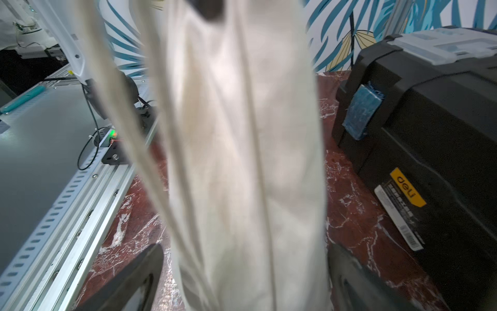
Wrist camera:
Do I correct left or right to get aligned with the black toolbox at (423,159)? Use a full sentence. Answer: To grasp the black toolbox, the jaws have to slide right.
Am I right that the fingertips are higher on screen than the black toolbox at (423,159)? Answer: No.
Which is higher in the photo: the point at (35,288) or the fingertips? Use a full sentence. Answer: The fingertips are higher in the photo.
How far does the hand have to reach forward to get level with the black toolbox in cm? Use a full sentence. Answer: Along the gripper's pointing direction, the black toolbox lies ahead of the fingertips by 11.5 cm.
